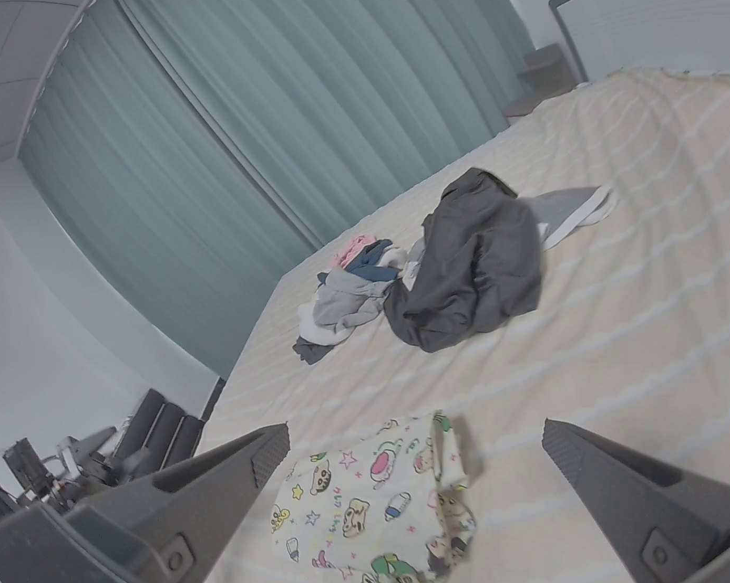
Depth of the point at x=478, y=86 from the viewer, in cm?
119.7 cm
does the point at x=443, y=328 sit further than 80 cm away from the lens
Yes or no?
no
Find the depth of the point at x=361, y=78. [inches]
47.3 in
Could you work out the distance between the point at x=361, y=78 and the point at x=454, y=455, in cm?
159.8 cm
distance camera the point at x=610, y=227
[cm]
32.0 cm
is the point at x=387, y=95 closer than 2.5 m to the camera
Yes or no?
yes
